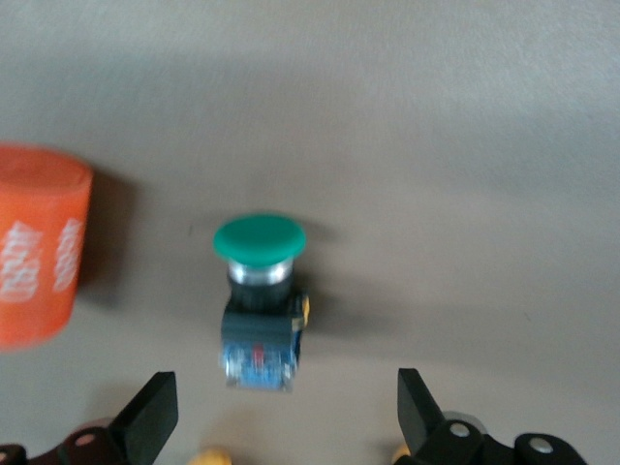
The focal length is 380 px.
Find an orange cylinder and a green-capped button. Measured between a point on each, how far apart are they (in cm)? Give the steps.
Orange cylinder: pixel (46, 183), depth ≈ 15.2 cm
Green-capped button: pixel (257, 241), depth ≈ 15.9 cm
Difference across the image ≈ 8.9 cm
Depth difference = 15.9 - 15.2 = 0.7 cm
Total distance = √(difference across the image² + depth difference²) = √(8.9² + 0.7²) = 8.9 cm
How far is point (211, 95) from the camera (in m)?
0.156
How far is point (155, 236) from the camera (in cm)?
18.5
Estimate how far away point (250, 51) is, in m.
0.148
